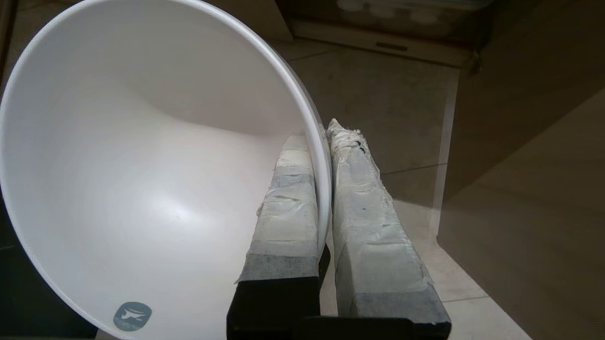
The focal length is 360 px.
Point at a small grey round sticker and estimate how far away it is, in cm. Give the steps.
Pixel: (134, 312)
Endpoints: (123, 330), (140, 303)
Apparent span = sqrt((140 - 123)^2 + (330 - 303)^2) = 32 px
Real span ≈ 1.1 cm
Depth = focal length * real span / apparent span = 360 * 1.1 / 32 = 12.4 cm
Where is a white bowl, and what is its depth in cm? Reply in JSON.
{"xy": [156, 102], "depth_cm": 15.5}
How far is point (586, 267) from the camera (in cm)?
32.3
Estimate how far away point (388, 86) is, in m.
0.897
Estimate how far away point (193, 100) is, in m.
0.155
